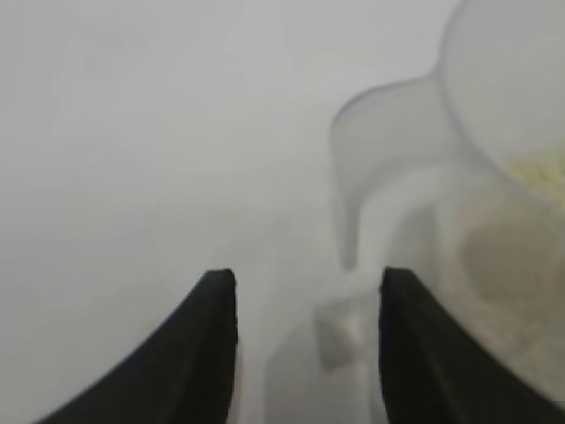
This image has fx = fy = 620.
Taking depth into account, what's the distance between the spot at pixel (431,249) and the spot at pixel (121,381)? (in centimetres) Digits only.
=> 11.1
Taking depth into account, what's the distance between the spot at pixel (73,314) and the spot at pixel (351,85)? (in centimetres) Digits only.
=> 11.8
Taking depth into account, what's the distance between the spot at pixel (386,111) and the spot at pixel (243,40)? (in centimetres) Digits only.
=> 7.1
